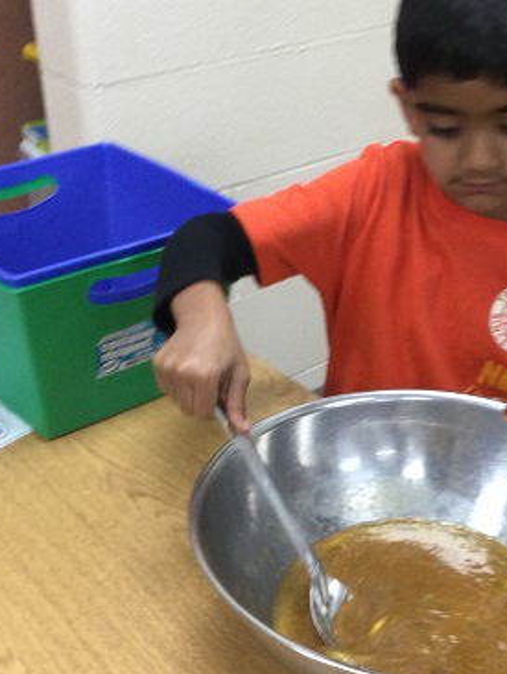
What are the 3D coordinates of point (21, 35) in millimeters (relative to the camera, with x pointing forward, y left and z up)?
(1886, 419, 545)

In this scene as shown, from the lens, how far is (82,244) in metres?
1.26

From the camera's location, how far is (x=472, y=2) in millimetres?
805

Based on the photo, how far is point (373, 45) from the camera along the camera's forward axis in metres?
1.63

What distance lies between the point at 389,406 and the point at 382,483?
0.07 meters

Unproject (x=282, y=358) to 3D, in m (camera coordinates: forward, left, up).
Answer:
(1.80, -0.05, -0.04)

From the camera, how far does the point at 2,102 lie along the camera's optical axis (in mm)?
1906

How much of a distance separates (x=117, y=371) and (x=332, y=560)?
1.09 ft

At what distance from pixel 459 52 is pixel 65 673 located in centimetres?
56

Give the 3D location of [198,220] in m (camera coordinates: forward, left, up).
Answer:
(0.96, 0.05, 0.11)

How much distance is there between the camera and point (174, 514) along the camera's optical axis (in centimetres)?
87

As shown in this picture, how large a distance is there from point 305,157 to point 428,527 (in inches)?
36.5

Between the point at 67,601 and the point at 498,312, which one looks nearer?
the point at 67,601

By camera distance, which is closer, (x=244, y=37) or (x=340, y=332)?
(x=340, y=332)

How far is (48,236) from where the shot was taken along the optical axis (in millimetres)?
1222

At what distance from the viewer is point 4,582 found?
80cm

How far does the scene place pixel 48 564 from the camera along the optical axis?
2.68ft

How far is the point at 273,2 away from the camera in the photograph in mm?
1473

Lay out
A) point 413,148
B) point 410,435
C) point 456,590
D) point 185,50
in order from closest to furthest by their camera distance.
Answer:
point 456,590 < point 410,435 < point 413,148 < point 185,50

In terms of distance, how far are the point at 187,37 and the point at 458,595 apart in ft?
3.05

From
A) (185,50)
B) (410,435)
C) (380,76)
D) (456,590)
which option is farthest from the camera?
(380,76)

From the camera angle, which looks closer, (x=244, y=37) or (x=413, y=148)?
(x=413, y=148)

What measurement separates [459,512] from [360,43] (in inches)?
38.7
